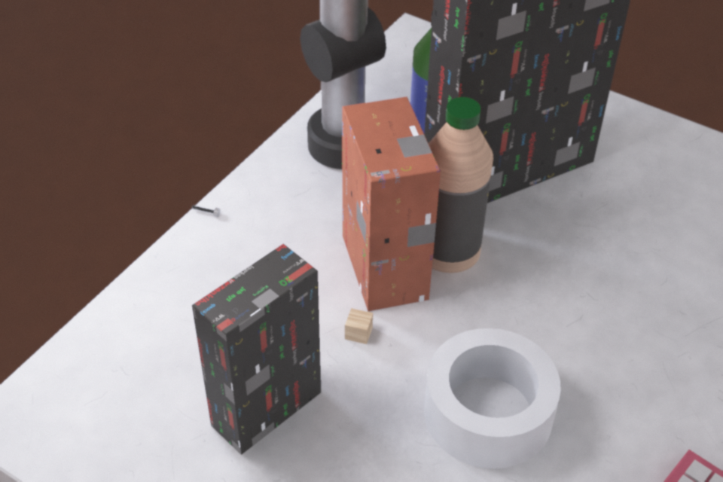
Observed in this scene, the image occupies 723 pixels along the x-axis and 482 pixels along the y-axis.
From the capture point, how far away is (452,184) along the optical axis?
3.177 feet

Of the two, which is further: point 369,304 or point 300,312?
point 369,304

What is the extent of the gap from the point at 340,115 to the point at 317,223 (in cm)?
11.7

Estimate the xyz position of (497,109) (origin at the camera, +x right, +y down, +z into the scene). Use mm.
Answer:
(130, -126, 1027)

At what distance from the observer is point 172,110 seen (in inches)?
102.16

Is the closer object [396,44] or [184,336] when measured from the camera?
[184,336]

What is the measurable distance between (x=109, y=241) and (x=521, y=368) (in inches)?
59.86

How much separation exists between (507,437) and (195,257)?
373 millimetres

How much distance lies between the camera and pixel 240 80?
267.9 cm

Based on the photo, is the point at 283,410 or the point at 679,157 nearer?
the point at 283,410

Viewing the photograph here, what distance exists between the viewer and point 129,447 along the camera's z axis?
91.1cm

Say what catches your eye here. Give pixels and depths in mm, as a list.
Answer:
- block (358,326): 978 mm
- bottle (461,187): 969 mm

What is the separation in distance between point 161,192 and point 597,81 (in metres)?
1.489

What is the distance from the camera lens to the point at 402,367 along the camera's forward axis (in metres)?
0.973

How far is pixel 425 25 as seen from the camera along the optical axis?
4.398ft

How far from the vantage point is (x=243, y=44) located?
278.1cm

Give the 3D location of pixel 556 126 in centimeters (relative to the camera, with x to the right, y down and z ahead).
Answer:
(19.9, -11.7, 109.1)

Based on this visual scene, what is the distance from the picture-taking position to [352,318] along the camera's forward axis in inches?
38.74
